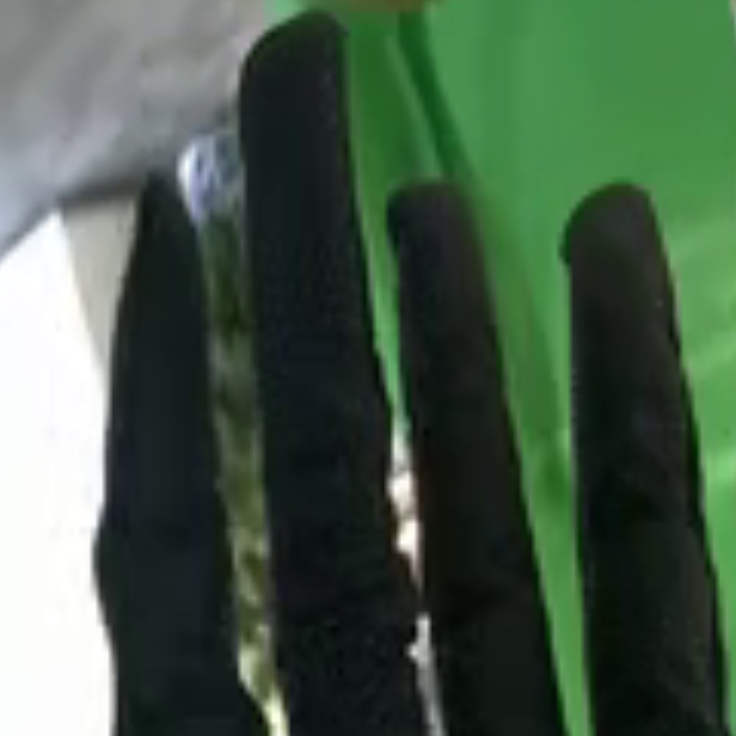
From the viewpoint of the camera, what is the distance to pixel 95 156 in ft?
7.88

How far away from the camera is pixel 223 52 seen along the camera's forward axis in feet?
7.68

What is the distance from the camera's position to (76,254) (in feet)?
8.70

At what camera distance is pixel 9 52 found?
5.854 ft

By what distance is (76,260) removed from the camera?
8.688ft

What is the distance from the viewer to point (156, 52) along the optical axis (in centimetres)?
213.3

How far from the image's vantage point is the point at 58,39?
185.4cm

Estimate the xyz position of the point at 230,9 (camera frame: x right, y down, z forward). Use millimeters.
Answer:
(-405, -604, 2164)

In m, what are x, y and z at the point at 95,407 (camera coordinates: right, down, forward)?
(-0.987, 0.086, 2.649)

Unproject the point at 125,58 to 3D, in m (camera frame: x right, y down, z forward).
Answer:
(-0.676, -0.490, 2.064)

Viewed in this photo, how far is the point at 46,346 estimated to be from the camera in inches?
105.40

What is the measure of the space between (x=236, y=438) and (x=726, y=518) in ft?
6.43

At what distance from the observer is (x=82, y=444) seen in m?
2.68
